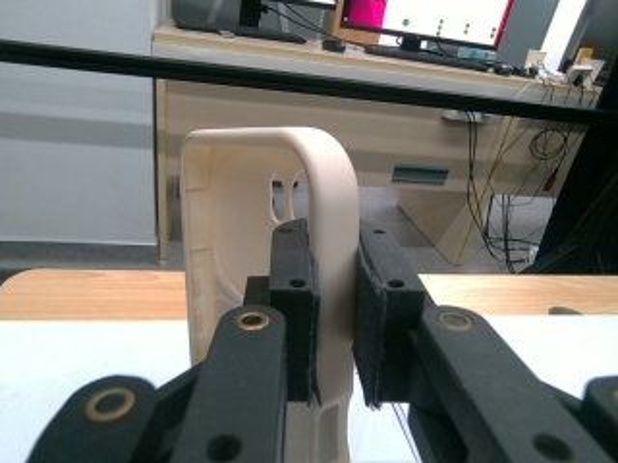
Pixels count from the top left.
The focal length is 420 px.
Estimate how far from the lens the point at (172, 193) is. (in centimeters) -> 143.5 centimeters
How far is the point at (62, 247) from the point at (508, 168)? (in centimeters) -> 161.8 centimeters
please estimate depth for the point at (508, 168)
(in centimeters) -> 160.5 centimeters
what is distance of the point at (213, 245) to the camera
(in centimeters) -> 16.3 centimeters
